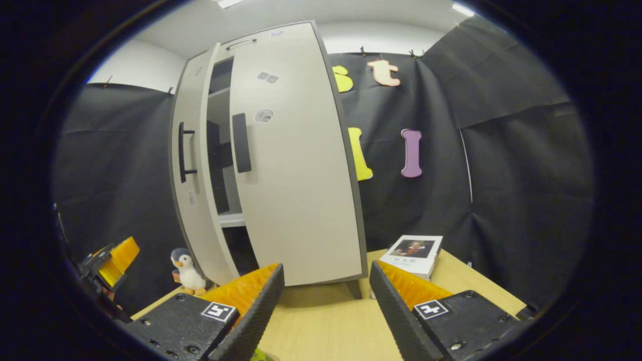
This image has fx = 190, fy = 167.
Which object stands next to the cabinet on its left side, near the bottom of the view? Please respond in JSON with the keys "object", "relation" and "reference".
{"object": "toy penguin", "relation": "next to", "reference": "cabinet"}

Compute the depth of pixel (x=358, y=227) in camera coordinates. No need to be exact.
16 in.

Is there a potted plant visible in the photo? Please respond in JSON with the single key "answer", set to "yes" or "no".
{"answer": "no"}

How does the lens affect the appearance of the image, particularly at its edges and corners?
The wide-angle lens curves straight lines and leaves the corners of the image black.

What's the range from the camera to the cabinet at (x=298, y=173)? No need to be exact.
15 in.

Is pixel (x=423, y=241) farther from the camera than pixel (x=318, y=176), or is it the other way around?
Pixel (x=423, y=241).

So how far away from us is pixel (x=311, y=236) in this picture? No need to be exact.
15 in.

